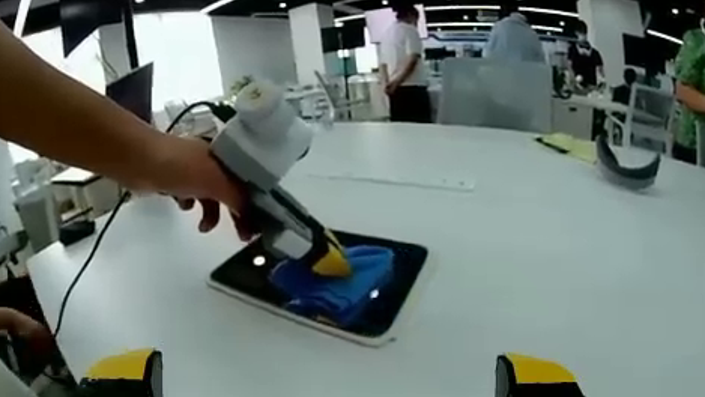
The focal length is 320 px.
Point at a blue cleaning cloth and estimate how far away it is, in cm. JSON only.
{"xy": [341, 298], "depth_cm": 28.9}
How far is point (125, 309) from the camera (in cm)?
33.1
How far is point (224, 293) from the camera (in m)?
0.344
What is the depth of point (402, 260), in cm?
34.9
